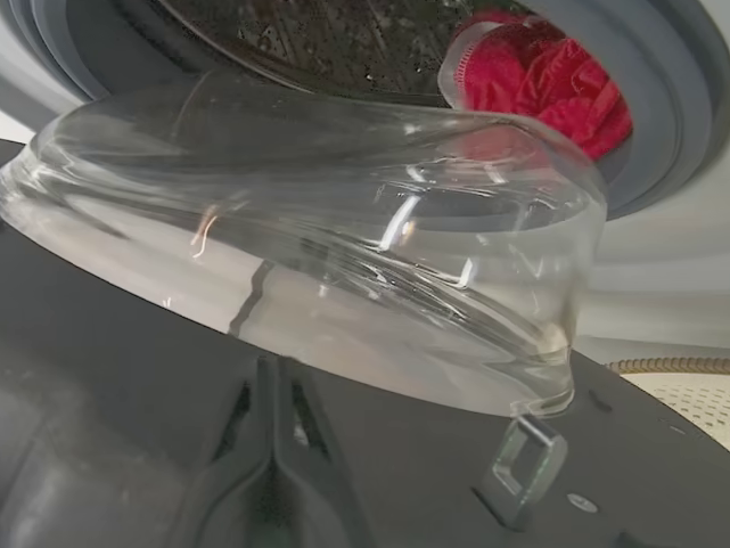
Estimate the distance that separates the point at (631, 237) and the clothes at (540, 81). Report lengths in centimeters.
Approximately 11.2 centimetres.
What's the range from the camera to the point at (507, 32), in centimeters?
Approximately 36.4 centimetres.
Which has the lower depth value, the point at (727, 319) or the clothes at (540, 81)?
Going with the clothes at (540, 81).
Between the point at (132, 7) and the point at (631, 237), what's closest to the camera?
Pretty sure it's the point at (132, 7).
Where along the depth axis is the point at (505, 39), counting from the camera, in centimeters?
The depth is 36.1 centimetres.
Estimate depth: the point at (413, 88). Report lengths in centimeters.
45.4 centimetres, roughly.
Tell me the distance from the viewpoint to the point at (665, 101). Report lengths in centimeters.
20.9 centimetres.
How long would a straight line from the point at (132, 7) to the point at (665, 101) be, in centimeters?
That's roughly 28.3 centimetres.
